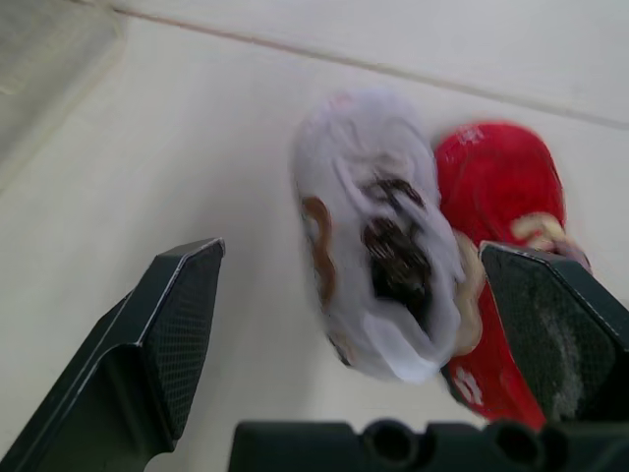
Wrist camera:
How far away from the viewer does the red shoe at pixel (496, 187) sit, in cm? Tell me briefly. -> From the lens, the red shoe at pixel (496, 187) is about 16.6 cm away.
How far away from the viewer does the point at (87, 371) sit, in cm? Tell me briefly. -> From the lens, the point at (87, 371) is about 5.5 cm away.
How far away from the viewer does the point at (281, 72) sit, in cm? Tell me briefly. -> From the lens, the point at (281, 72) is about 19.6 cm away.
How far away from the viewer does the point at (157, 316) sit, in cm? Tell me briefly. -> From the lens, the point at (157, 316) is about 6.3 cm away.
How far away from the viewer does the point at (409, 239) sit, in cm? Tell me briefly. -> From the lens, the point at (409, 239) is about 13.2 cm away.
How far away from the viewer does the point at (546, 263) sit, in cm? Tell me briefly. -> From the lens, the point at (546, 263) is about 7.6 cm away.
